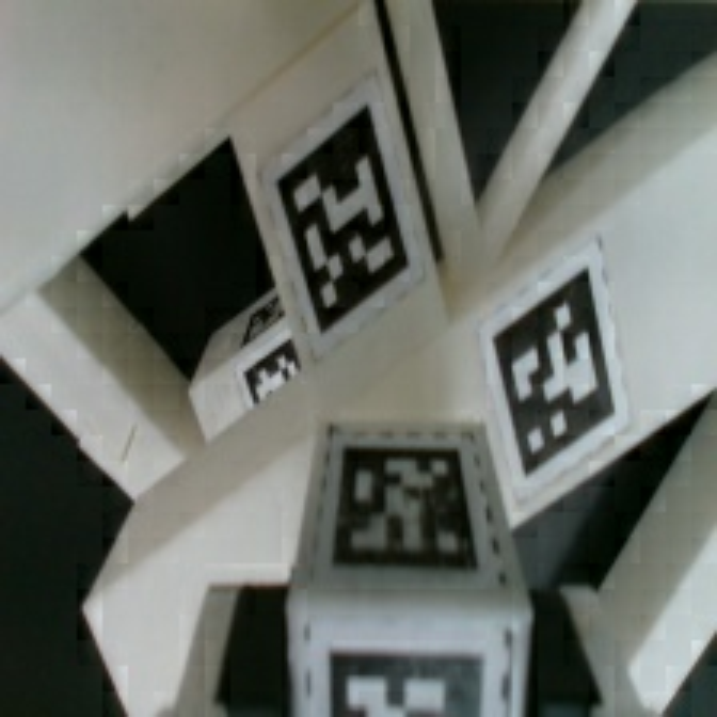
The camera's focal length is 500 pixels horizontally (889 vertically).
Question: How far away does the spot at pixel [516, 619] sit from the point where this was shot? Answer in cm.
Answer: 6.4 centimeters

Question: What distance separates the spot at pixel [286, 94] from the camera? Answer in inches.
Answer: 4.0 inches

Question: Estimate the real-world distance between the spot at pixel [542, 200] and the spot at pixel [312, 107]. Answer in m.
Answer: 0.062 meters

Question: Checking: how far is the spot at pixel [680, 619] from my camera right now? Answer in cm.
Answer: 19.6 centimeters

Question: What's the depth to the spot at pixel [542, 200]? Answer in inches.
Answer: 5.1 inches

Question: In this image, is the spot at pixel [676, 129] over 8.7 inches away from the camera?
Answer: no

